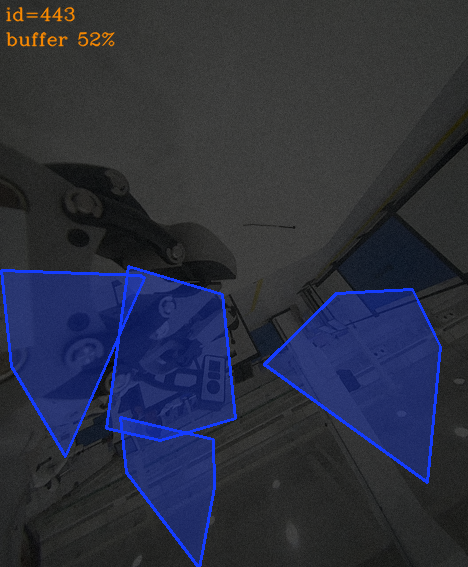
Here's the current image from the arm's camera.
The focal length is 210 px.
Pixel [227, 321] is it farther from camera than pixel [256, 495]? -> no
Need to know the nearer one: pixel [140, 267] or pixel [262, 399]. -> pixel [140, 267]
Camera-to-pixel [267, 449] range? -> roughly 4044 mm
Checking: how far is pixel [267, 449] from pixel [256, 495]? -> roughly 800 mm
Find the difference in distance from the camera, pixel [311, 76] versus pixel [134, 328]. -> roughly 122 mm
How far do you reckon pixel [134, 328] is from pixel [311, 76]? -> roughly 288 mm
